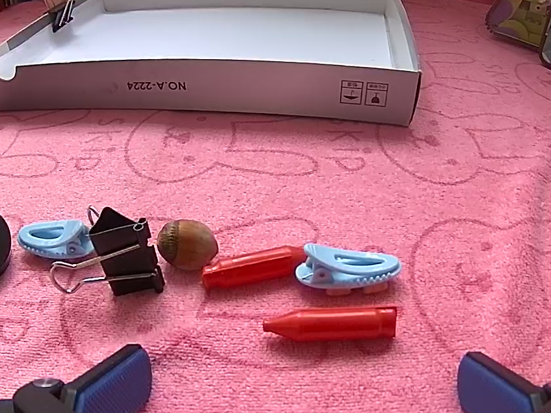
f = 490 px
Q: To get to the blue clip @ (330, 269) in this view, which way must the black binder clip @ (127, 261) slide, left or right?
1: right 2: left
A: 1: right
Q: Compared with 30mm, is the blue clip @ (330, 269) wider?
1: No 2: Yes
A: 1: No
